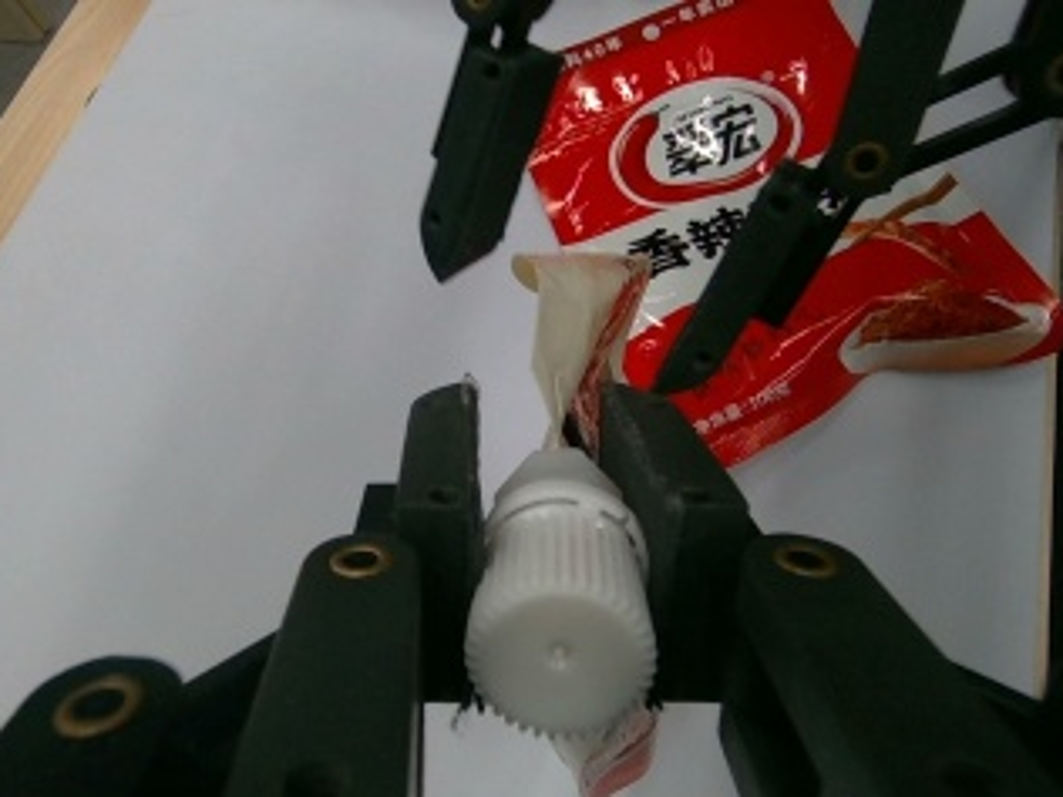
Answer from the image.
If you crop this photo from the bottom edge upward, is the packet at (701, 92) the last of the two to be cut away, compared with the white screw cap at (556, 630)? yes
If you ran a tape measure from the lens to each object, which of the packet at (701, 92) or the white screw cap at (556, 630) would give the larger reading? the packet
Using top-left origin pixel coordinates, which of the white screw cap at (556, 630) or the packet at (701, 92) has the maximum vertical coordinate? the white screw cap
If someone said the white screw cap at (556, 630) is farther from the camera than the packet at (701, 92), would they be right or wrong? wrong
